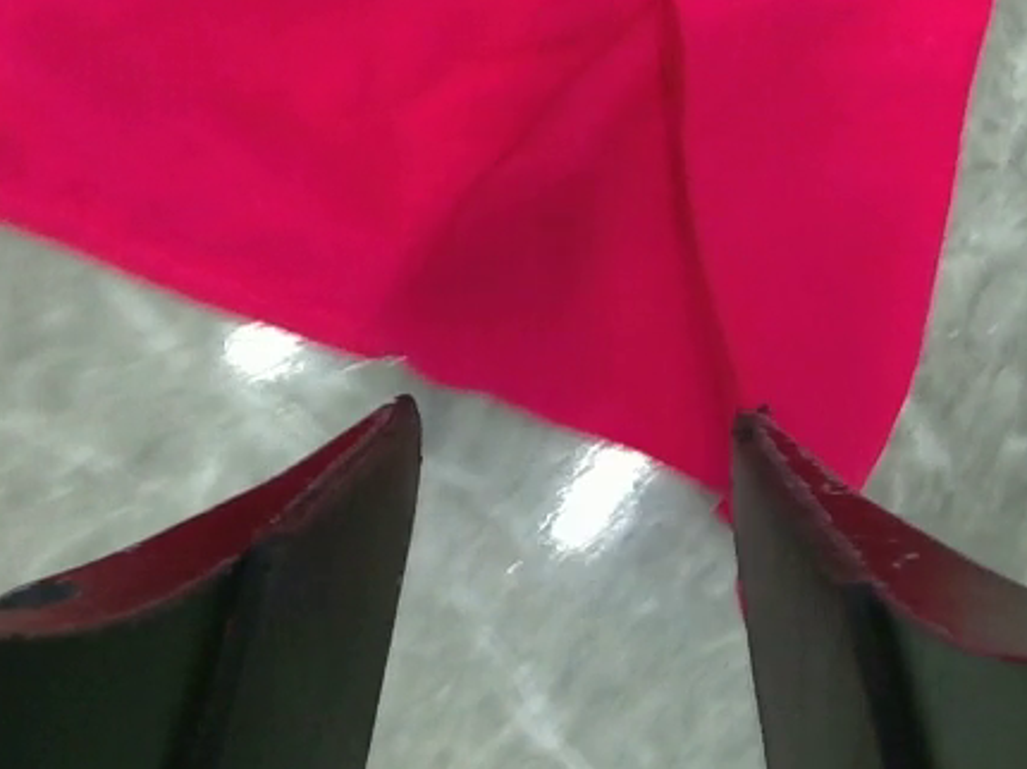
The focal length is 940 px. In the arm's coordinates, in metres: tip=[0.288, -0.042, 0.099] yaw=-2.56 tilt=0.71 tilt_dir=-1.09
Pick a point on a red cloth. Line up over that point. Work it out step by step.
Red cloth: pixel (531, 68)
Spot straight below the gripper: (559, 327)
Error right in the image ≈ -0.007 m
Error up in the image ≈ 0.064 m
Image right, in the arm's axes = (cos(yaw), sin(yaw)) = (cos(-2.56), sin(-2.56)) = (-0.836, -0.549)
Image up, in the arm's axes = (-sin(yaw), cos(yaw)) = (0.549, -0.836)
Move = error right × image right + error up × image up = -0.007 × (-0.836, -0.549) + 0.064 × (0.549, -0.836) = (0.041, -0.050) m
Goal = tip + move = (0.288, -0.042) + (0.041, -0.050) = (0.329, -0.092) m
Distance to move = √(0.041² + (-0.050)²) = 0.065 m
Lined up before the move (within 0.02 m)? 0.065 ≥ 0.02, so no
